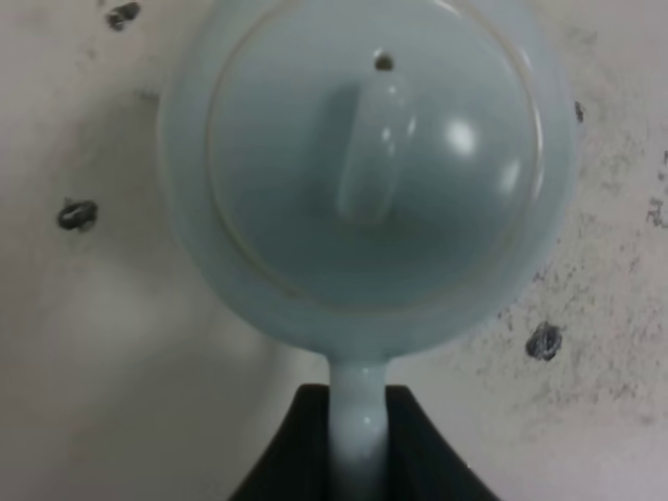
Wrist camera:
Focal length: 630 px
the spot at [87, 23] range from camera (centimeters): 21.0
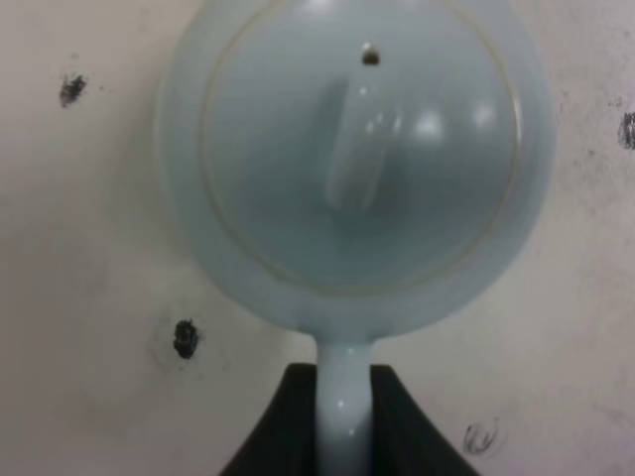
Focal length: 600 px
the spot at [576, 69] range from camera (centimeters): 18.1
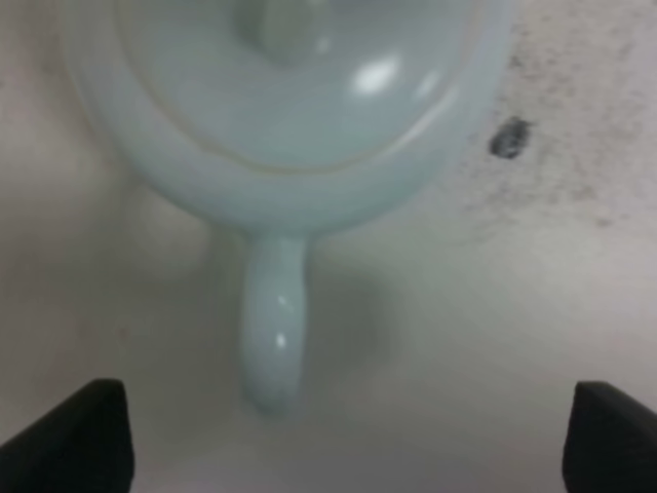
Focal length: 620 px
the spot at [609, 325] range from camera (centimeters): 18.8
